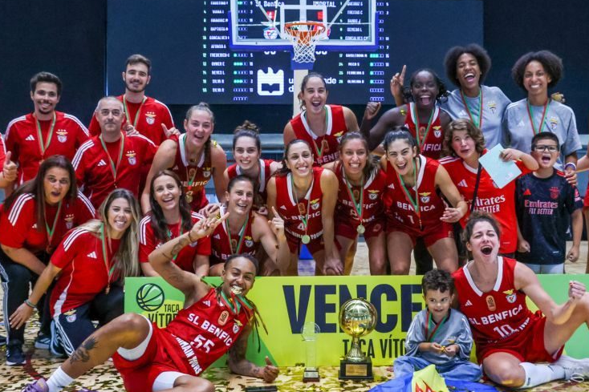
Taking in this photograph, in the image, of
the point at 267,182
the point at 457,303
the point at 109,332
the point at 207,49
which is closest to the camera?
the point at 109,332

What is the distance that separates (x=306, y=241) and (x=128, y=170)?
134 centimetres

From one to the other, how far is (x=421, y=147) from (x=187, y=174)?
1659mm

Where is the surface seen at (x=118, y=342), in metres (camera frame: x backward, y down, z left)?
(-2.72, 0.64, 0.78)

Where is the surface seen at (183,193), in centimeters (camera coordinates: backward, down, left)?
(-389, -2, 71)

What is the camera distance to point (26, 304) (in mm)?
3421

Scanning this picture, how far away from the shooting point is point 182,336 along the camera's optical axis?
3012mm

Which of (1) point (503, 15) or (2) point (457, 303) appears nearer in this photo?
(2) point (457, 303)

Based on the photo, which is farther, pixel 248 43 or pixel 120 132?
pixel 248 43

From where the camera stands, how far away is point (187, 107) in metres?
9.83

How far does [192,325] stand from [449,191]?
1.77 m

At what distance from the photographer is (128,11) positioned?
929 centimetres

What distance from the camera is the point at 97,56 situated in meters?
9.77

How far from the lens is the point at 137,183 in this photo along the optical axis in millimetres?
4322

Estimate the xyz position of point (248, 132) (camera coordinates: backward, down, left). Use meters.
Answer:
(-4.10, -0.43, 0.31)

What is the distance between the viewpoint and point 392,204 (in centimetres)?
402

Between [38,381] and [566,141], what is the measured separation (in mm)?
3655

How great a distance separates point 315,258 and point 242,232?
69 cm

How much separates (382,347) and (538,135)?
5.76 ft

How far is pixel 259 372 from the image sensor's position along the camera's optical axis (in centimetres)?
326

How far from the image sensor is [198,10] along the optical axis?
9312mm

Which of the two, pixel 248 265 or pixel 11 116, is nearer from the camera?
pixel 248 265

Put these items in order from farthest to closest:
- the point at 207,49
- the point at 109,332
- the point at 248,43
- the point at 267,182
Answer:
the point at 207,49 > the point at 248,43 > the point at 267,182 > the point at 109,332
